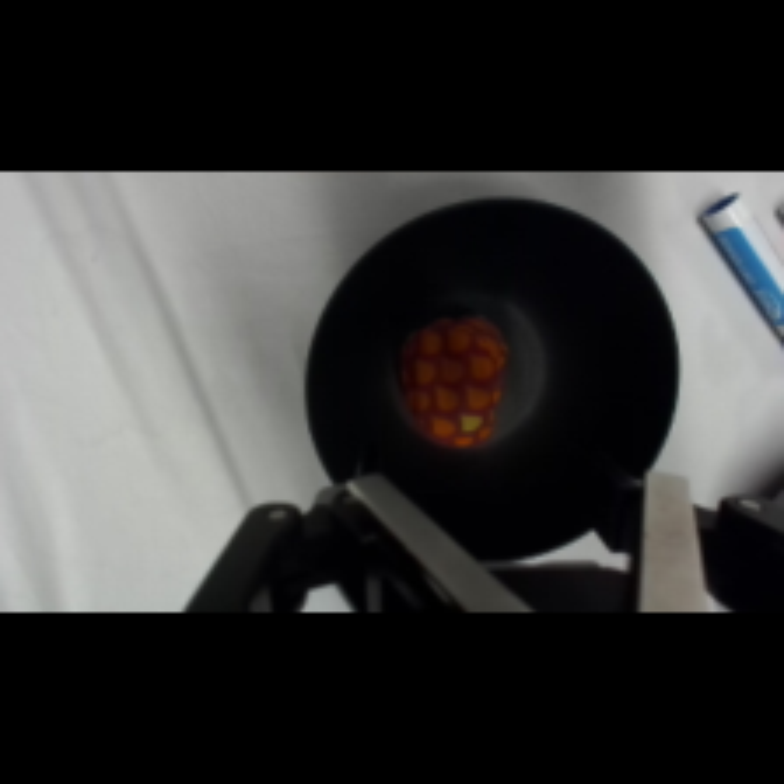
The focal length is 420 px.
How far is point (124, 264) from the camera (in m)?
0.236
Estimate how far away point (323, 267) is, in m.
0.239
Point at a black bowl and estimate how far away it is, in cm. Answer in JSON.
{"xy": [589, 400], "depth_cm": 23.8}
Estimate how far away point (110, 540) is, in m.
0.272
